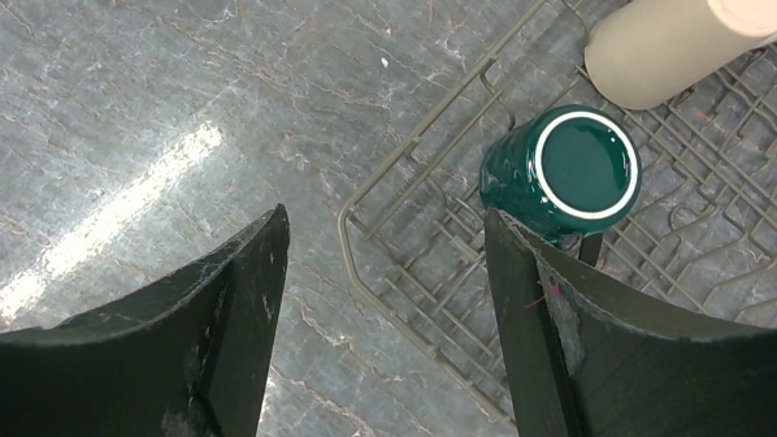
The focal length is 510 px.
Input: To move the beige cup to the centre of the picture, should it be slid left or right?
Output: Left.
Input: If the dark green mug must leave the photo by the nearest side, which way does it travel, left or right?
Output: Right.
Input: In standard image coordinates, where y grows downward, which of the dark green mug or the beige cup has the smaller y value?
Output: The beige cup.
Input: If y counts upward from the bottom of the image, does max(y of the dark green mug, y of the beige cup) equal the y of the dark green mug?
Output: No.
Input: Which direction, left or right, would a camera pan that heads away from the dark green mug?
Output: Left.
